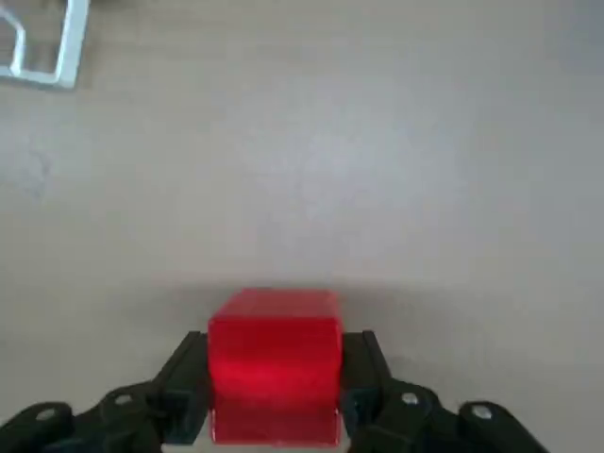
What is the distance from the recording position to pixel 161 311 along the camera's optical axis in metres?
0.224

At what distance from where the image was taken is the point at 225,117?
222 mm

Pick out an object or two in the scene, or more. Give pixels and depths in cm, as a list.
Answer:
- red wooden cube (274,362): 12.0 cm

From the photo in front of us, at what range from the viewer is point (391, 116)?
8.53 inches

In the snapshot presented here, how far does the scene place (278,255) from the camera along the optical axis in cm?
22.0

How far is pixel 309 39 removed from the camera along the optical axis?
22.0 centimetres

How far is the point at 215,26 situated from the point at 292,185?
0.109 meters

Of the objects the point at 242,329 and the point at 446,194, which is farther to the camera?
the point at 446,194

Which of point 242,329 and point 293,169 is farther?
point 293,169

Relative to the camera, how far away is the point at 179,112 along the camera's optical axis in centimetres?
22.3

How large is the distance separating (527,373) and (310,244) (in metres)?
0.148

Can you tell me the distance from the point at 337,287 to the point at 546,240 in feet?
0.412

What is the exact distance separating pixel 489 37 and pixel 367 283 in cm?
16.3

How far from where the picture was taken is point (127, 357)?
0.225 m

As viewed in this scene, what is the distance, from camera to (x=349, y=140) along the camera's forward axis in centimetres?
21.8

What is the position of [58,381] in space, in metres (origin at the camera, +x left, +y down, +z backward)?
(0.154, 0.095, -0.227)

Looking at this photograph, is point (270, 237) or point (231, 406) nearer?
point (231, 406)

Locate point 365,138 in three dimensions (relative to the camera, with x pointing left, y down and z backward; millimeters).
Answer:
(-36, -55, -217)
